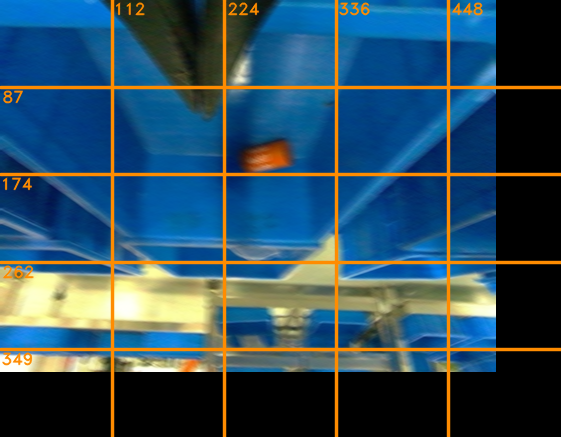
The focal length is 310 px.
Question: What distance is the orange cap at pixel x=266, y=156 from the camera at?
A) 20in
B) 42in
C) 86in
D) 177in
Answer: A

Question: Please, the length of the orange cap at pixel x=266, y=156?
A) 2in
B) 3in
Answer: B

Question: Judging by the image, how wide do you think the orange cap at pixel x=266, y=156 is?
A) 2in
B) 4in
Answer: A

